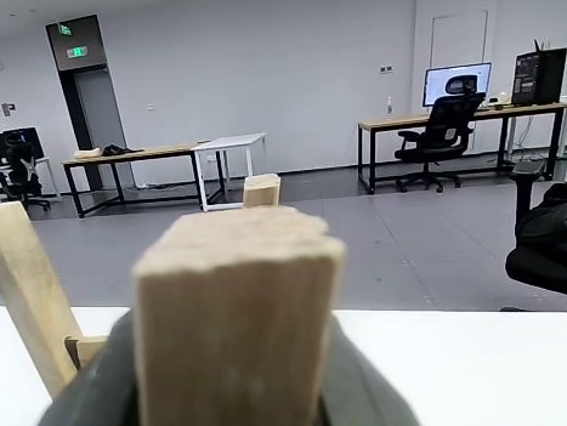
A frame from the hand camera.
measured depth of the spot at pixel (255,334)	5.0 centimeters
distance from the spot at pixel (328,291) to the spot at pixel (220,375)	2.0 centimeters
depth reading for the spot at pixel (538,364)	32.5 centimeters
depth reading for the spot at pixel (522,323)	37.8 centimeters
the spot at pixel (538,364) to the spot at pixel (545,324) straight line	6.3 centimeters
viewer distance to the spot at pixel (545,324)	37.3 centimeters
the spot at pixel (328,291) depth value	5.2 centimeters
